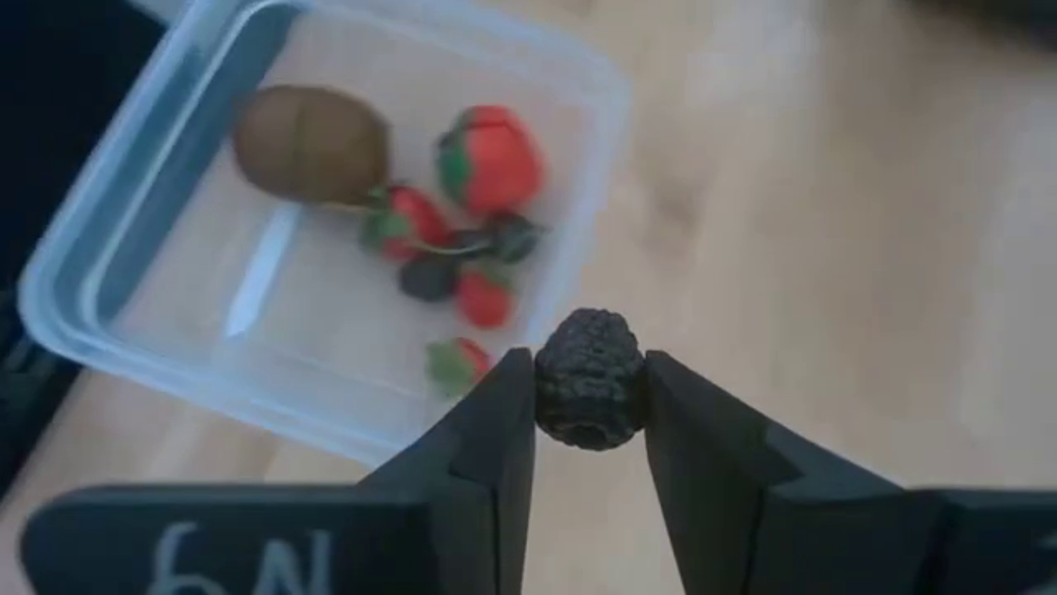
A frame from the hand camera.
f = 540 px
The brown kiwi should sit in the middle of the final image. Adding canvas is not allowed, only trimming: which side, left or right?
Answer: Right.
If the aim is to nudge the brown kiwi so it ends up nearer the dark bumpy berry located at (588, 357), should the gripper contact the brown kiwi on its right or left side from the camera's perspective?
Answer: Left.
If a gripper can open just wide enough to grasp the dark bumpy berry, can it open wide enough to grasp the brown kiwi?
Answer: No.
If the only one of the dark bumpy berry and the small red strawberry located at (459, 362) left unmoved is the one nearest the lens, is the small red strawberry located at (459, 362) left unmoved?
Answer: No.
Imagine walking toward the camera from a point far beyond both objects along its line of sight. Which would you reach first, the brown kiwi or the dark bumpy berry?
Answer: The brown kiwi.
